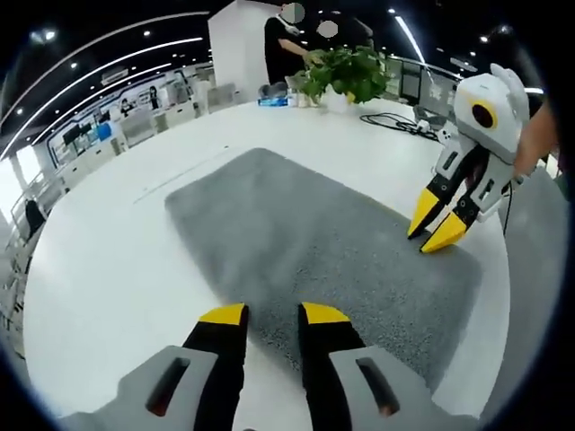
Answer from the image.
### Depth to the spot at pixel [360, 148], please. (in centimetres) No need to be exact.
37 centimetres

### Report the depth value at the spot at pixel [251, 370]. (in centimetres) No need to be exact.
10 centimetres

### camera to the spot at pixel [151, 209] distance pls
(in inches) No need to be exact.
10 inches

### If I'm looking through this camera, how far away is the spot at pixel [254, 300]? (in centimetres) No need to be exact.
14 centimetres

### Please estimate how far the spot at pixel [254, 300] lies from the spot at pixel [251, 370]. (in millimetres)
57 millimetres

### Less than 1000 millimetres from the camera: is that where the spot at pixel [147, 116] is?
No

